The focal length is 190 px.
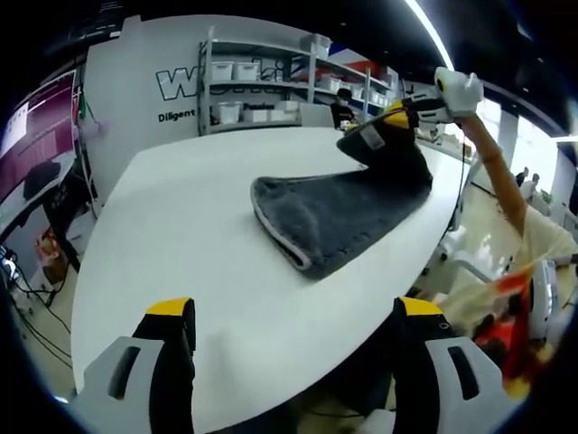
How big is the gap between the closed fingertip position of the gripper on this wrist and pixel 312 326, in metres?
0.044

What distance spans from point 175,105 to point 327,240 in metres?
2.763

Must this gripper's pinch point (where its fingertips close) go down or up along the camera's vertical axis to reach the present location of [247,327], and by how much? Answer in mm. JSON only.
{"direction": "down", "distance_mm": 38}

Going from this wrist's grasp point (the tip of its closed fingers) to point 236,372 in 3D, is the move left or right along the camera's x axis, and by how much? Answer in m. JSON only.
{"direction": "left", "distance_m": 0.037}

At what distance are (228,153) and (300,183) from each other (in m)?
0.385

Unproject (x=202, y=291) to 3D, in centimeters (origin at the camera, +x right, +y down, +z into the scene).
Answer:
(-8.4, 7.0, 15.6)

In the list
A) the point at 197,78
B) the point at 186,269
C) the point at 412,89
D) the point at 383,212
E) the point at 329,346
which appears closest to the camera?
the point at 329,346

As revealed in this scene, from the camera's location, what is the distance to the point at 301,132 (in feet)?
3.555

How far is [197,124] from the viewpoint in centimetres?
221.6

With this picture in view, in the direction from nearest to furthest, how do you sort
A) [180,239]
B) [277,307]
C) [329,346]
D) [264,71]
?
1. [329,346]
2. [277,307]
3. [180,239]
4. [264,71]

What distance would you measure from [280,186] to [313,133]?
3.044 ft

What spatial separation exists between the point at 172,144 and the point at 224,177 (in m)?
0.716

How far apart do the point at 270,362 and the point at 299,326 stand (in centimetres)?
3.8

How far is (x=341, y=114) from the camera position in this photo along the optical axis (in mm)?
2187

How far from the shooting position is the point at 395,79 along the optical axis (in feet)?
11.870

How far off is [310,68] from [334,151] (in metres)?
2.359

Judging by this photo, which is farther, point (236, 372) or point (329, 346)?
point (329, 346)

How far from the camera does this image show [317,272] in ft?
0.617

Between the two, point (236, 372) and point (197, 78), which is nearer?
point (236, 372)

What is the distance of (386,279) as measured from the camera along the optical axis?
0.587 feet

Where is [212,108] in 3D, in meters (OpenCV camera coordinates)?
(-1.110, -1.502, 2.206)

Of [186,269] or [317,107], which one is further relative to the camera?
[317,107]

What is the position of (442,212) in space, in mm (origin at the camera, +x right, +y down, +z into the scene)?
(323, -10, 321)

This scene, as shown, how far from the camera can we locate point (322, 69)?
2805mm

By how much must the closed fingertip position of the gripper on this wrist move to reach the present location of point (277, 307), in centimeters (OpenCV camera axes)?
(-1.0, 2.7, 2.7)

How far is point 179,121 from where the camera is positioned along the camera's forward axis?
6.677 feet

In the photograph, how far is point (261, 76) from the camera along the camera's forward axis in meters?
2.375
